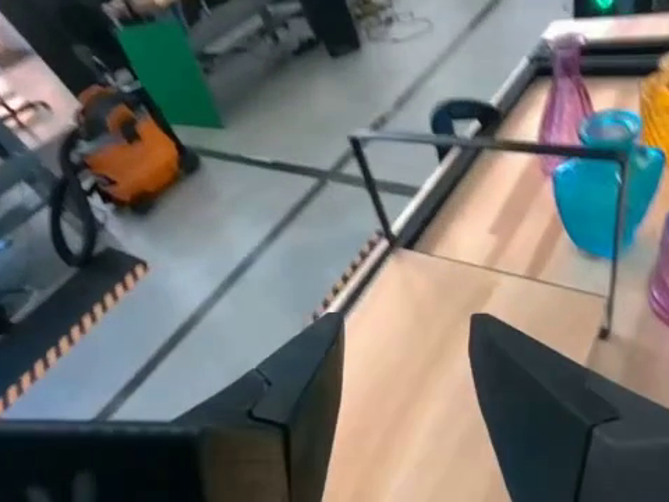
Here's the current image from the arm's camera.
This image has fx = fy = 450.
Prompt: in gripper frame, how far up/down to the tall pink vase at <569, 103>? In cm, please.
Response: up: 4.4 centimeters

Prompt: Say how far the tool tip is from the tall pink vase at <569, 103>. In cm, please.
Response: about 43.0 centimeters

